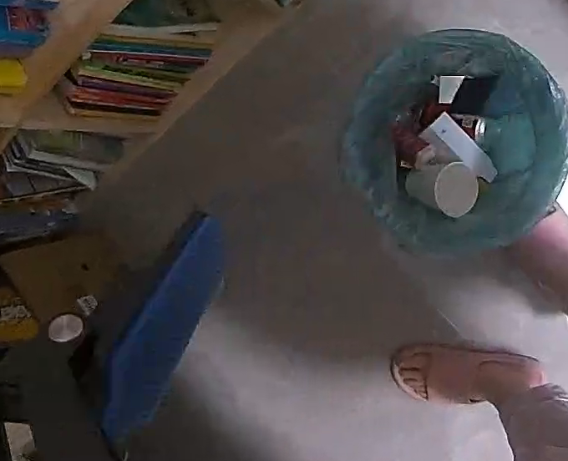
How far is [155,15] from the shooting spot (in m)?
0.70

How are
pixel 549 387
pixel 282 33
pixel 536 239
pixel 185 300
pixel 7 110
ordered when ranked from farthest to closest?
pixel 282 33 > pixel 536 239 > pixel 549 387 > pixel 7 110 > pixel 185 300

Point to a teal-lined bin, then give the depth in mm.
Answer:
(456, 143), 651 mm

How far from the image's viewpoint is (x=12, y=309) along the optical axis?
25.60 inches

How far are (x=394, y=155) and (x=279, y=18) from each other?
1.089 ft

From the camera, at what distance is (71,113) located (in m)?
0.63

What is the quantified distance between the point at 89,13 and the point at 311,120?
426 mm

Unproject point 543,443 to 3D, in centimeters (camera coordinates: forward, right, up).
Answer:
(54.1, 28.9, -28.2)

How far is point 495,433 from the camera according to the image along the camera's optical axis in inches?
32.80

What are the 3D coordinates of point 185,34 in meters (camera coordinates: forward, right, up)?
(0.747, -0.161, 0.289)

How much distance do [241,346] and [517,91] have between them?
0.63 metres

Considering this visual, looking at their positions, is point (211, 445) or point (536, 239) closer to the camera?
point (536, 239)

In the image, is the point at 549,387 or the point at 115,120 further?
the point at 115,120

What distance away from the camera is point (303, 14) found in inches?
31.34

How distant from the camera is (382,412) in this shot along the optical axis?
2.868ft

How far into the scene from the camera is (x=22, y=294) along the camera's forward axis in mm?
667

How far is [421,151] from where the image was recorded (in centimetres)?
66.4

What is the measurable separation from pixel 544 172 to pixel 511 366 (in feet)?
1.15
